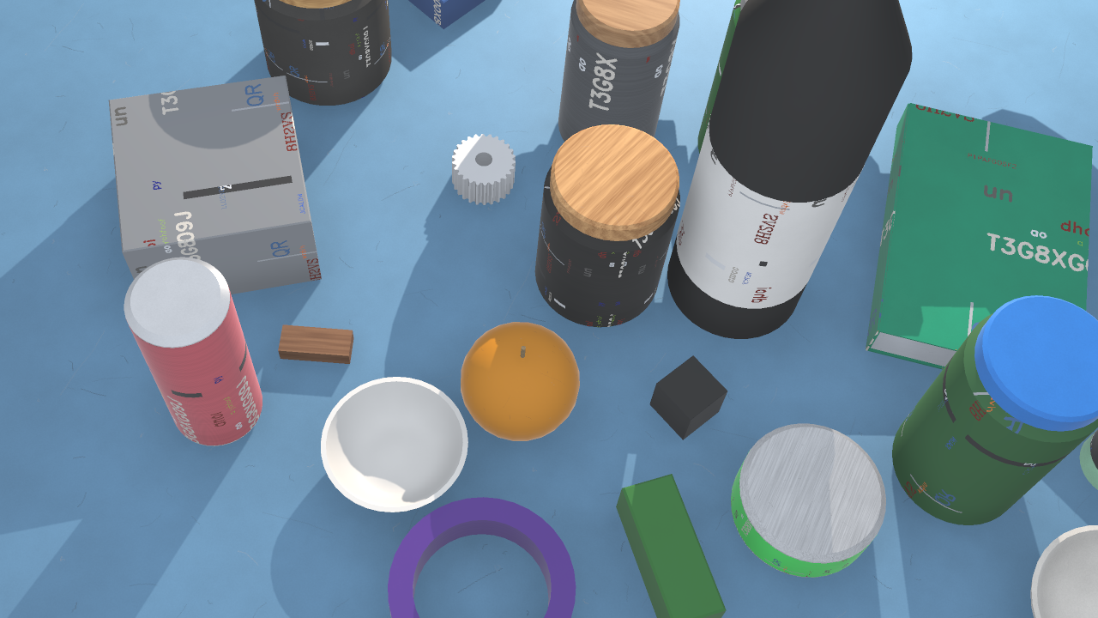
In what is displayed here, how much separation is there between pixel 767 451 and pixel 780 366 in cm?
8.5

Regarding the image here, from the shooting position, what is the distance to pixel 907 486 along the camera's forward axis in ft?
2.44

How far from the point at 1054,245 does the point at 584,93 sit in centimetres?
32.4

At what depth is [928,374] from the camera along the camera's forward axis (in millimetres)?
797

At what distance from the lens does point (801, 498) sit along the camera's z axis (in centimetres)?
71.2

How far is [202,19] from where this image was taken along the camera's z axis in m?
0.90

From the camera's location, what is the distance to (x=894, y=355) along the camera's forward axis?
80.1cm

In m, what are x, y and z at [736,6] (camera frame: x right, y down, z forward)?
(0.114, -0.183, 0.759)

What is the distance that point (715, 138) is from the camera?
2.204ft

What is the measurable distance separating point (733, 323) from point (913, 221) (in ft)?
0.48

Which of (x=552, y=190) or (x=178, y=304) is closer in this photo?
(x=178, y=304)

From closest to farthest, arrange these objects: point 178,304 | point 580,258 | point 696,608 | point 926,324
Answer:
point 178,304, point 696,608, point 580,258, point 926,324

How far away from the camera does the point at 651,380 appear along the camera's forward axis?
0.78 metres

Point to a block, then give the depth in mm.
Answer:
(316,344), 767 mm

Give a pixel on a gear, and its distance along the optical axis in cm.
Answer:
[483,169], 82.4 cm

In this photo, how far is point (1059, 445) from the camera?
2.096ft

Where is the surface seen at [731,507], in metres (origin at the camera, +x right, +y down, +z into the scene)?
(0.108, 0.117, 0.739)

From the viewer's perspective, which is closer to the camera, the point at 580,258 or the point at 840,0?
the point at 840,0

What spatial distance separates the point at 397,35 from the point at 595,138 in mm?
246
